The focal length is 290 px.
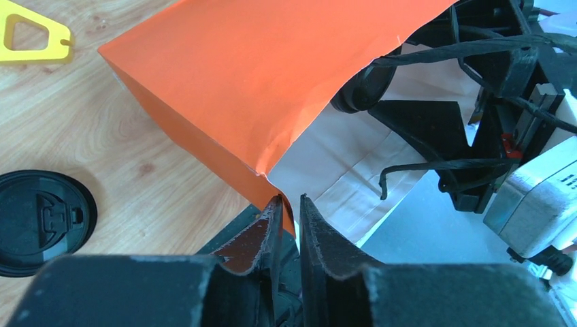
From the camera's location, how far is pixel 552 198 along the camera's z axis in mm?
109

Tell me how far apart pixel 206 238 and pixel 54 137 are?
0.651 feet

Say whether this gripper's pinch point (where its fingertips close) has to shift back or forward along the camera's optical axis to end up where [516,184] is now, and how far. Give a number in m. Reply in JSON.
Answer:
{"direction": "back", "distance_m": 0.033}

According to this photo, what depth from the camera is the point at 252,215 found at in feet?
1.348

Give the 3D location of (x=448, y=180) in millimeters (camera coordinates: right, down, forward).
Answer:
(113, 11, 214)

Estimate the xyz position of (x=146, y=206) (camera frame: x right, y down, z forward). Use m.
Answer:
(-0.173, 0.046, 0.344)

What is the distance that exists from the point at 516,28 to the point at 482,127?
66 millimetres

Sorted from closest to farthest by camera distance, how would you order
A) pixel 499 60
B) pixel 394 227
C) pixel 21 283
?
pixel 499 60 → pixel 21 283 → pixel 394 227

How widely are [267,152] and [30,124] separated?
32.6 centimetres

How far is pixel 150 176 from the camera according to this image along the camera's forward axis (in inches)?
13.61

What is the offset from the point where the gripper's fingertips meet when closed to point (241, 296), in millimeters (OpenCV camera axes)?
(-7, 3, -103)

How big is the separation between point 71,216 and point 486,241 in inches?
25.99

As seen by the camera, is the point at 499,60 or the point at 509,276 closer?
the point at 509,276

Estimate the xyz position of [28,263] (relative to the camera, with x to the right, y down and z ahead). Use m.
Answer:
(-0.240, 0.088, 0.263)

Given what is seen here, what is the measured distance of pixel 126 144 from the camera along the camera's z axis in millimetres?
337

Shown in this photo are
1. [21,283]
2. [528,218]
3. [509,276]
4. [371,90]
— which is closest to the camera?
[509,276]

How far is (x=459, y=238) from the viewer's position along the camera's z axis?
537 mm

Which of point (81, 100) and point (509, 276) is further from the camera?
point (81, 100)

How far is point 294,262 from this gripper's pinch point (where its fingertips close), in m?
0.283

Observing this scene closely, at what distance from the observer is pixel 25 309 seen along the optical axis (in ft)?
0.098

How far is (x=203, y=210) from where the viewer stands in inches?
14.49

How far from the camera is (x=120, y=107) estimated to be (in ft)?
1.101

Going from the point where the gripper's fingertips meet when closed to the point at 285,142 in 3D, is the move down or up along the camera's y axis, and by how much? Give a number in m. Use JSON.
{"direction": "up", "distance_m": 0.027}

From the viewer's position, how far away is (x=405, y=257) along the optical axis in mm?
487

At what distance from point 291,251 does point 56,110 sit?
0.323 meters

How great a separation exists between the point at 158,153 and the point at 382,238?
35.3cm

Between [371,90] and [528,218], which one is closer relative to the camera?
[528,218]
